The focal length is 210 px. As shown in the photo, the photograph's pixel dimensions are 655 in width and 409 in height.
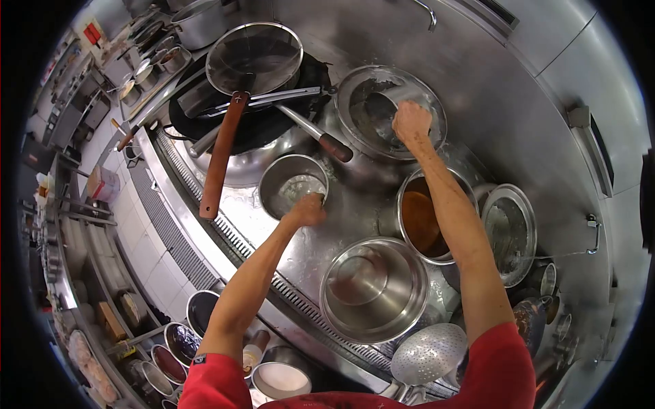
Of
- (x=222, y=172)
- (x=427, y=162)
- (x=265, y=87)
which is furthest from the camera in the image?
(x=265, y=87)

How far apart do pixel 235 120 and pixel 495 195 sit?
0.738 metres

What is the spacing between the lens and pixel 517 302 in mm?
429

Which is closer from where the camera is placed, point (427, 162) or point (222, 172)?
point (427, 162)

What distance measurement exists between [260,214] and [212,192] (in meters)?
0.237

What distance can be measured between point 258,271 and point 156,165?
603mm

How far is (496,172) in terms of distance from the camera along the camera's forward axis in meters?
0.603

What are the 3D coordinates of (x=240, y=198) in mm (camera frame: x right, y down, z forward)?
(-302, -5, 604)

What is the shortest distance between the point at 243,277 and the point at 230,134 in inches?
12.43

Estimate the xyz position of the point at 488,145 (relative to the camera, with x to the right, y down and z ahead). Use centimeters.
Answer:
(53.7, -19.7, 58.3)

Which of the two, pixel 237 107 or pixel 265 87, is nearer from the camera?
pixel 237 107

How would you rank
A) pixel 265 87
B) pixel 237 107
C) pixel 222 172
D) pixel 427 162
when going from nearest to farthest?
1. pixel 427 162
2. pixel 222 172
3. pixel 237 107
4. pixel 265 87

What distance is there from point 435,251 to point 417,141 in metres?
0.328

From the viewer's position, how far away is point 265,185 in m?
0.518

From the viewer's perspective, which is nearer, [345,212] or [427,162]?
[427,162]

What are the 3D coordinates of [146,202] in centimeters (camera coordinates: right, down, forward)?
(-154.3, 1.5, 116.6)

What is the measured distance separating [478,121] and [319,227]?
654mm

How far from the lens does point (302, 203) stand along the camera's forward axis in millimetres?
450

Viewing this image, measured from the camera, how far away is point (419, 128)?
15.04 inches

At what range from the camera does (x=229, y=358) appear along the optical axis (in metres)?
0.184

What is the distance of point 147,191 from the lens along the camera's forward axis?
1157 mm

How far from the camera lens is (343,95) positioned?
529mm

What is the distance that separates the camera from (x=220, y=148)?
0.403 metres
